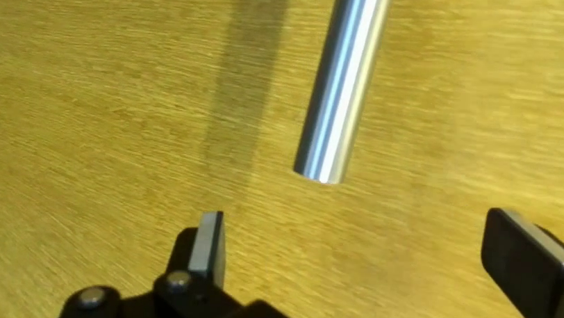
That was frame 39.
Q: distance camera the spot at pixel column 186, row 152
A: 291 mm
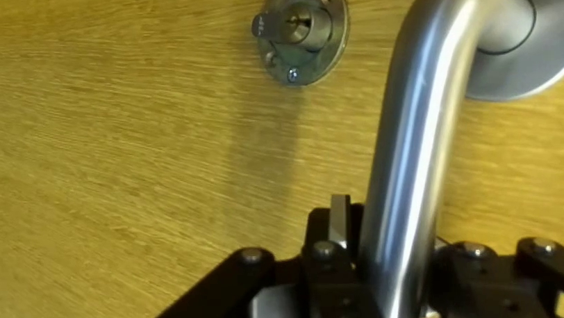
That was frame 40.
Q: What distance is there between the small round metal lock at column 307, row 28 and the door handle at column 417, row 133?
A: 87 mm
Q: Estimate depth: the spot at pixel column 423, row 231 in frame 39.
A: 199 mm
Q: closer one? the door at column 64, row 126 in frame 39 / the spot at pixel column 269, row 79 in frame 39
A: The spot at pixel column 269, row 79 in frame 39
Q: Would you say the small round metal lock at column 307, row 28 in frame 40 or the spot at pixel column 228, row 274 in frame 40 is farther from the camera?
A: The small round metal lock at column 307, row 28 in frame 40
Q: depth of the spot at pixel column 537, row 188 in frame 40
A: 151 mm
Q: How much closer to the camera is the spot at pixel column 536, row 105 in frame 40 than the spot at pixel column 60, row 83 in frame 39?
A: 244 mm
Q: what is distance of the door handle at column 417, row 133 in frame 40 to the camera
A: 115 mm
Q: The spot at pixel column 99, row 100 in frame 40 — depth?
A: 317 mm
